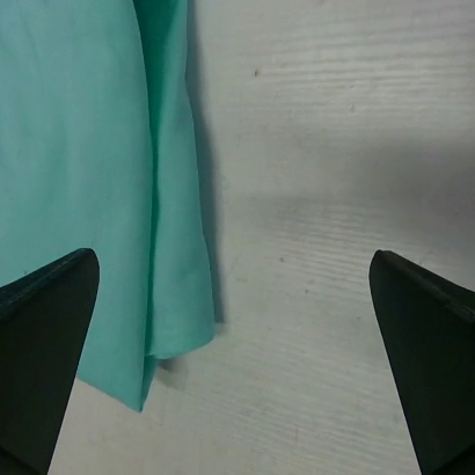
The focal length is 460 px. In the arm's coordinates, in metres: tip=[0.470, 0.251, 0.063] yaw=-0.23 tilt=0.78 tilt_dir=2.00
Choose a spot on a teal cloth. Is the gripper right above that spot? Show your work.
Teal cloth: pixel (34, 115)
Going straight down, the gripper lands at: (294, 208)
Offset right in the picture ≈ -0.140 m
Offset up in the picture ≈ 0.033 m
Picture right, in the arm's axes = (cos(yaw), sin(yaw)) = (cos(-0.23), sin(-0.23)) = (0.974, -0.228)
Picture up, in the arm's axes = (-sin(yaw), cos(yaw)) = (0.228, 0.974)
Move = offset right × picture right + offset up × picture up = -0.140 × (0.974, -0.228) + 0.033 × (0.228, 0.974) = (-0.129, 0.064) m
Goal = tip + move = (0.470, 0.251) + (-0.129, 0.064) = (0.341, 0.315) m
Length of the move = √((-0.129)² + 0.064²) = 0.144 m
Lined up (within 0.02 m)? 0.144 ≥ 0.02, so no
